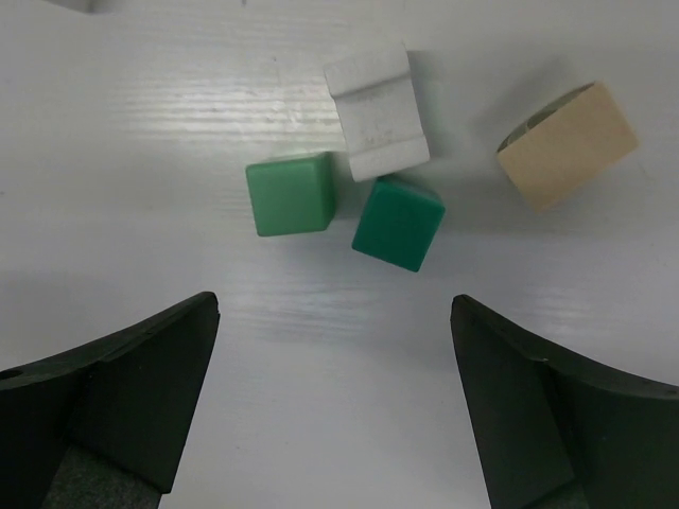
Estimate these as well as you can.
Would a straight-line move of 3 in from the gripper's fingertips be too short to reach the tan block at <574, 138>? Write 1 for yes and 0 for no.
1
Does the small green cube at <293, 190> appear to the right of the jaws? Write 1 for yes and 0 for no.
0
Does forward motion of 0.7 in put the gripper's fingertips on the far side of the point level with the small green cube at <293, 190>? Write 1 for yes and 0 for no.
0
